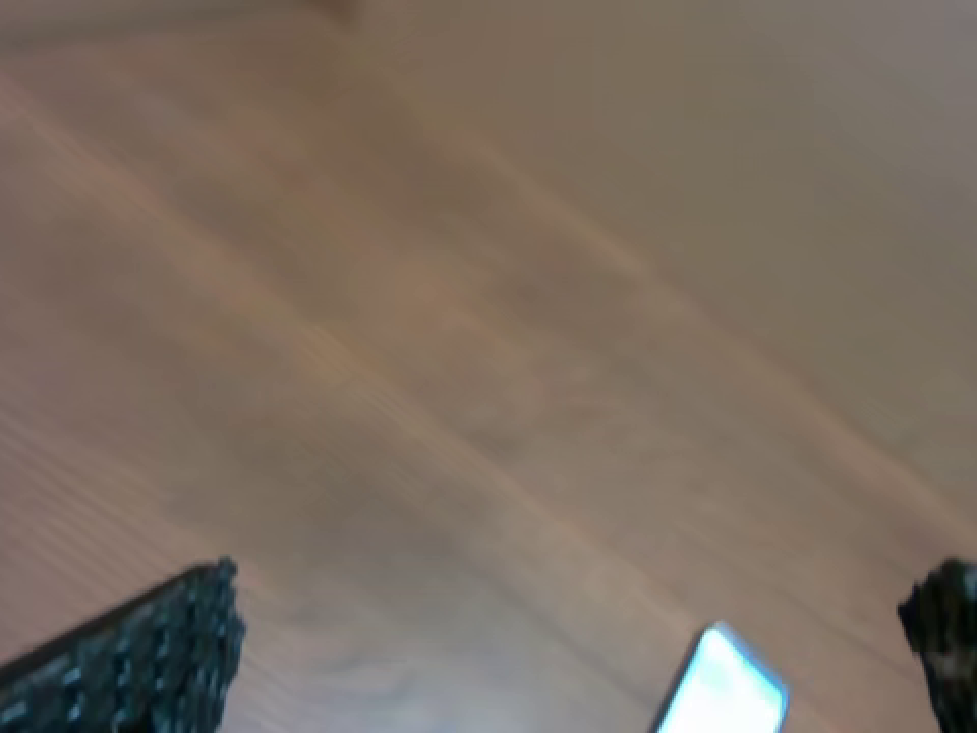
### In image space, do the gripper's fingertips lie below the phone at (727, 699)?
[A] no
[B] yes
A

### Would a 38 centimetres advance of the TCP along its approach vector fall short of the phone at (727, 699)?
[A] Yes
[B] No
B

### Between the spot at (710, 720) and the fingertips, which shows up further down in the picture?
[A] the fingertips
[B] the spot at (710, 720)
B

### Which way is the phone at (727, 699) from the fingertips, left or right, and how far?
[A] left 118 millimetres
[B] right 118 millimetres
B

